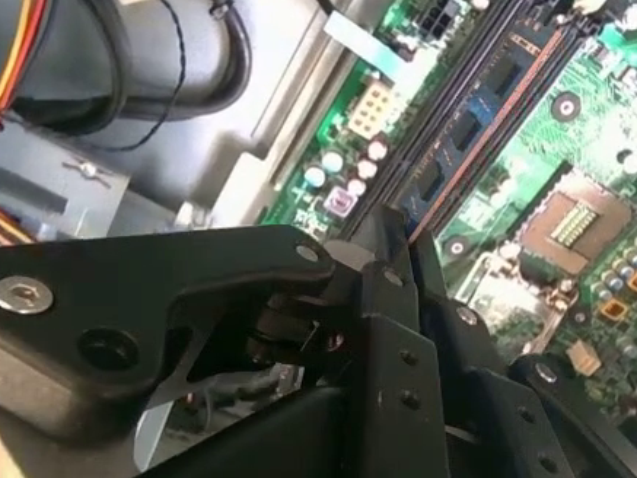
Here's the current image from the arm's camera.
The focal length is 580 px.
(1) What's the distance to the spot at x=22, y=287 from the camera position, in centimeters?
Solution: Estimated at 7.3 cm.
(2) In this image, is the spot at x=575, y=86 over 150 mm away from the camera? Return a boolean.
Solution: True
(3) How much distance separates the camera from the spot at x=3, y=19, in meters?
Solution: It's about 0.234 m away.
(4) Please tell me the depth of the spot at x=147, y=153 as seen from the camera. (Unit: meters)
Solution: It's 0.258 m away.
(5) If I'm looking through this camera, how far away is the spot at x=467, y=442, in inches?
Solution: Close to 3.3 in.
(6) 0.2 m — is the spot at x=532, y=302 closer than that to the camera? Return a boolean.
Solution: False
